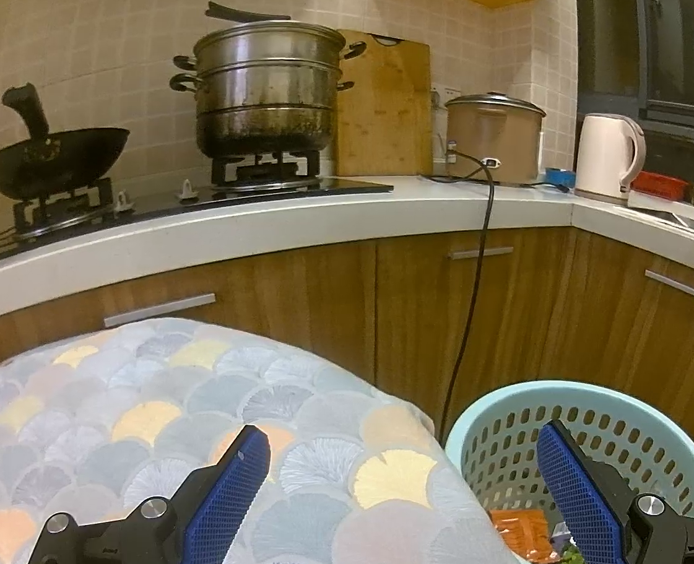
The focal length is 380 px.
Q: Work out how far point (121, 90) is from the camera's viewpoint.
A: 0.748 metres
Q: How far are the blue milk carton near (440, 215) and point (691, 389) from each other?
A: no blue milk carton in view
